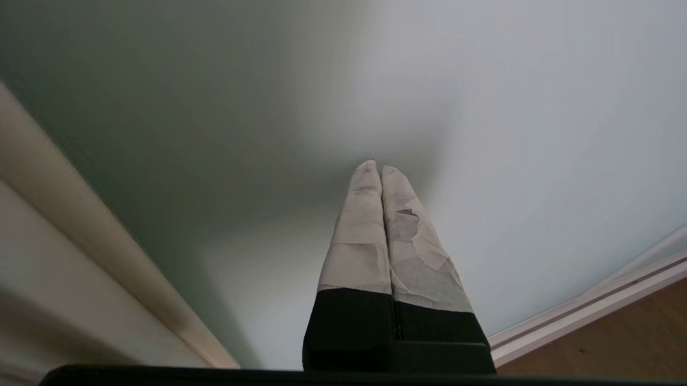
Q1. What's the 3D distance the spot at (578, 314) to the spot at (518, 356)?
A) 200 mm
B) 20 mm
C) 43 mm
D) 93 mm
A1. A

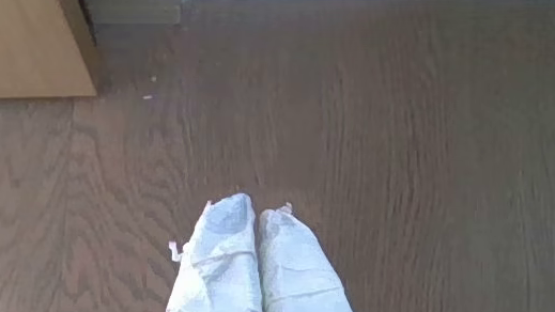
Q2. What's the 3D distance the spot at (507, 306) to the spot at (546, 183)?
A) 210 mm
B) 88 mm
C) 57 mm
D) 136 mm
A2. D

